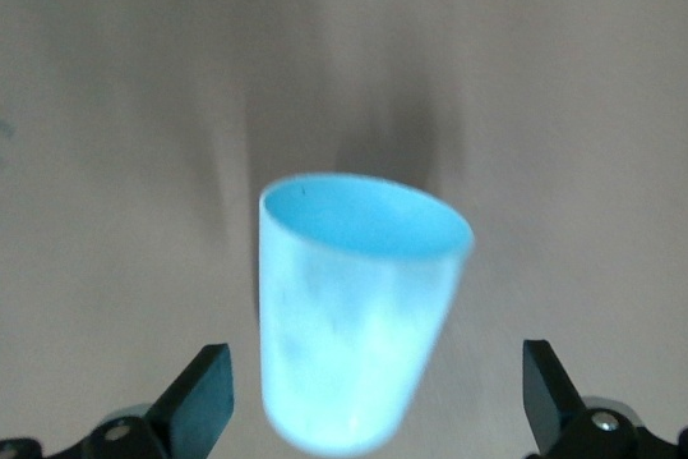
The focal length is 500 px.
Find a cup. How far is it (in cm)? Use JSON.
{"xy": [391, 283], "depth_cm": 16.1}
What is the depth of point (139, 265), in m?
0.211
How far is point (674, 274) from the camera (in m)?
0.239
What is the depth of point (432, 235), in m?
0.206
